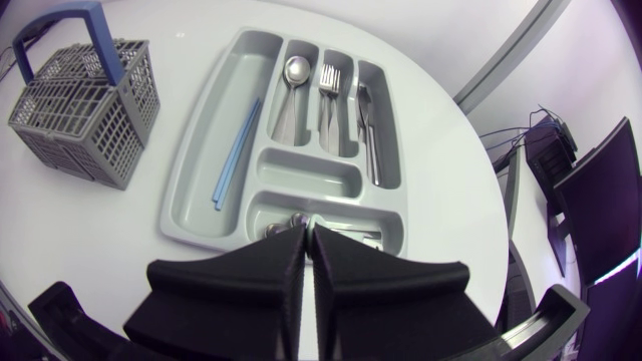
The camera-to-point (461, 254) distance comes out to 321 mm.
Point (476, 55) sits 625 mm from the camera.
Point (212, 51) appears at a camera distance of 368 mm.
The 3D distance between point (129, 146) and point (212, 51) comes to 255 mm.
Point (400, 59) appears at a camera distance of 574 mm.
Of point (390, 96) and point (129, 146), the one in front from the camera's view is point (129, 146).
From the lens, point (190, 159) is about 235 mm away.
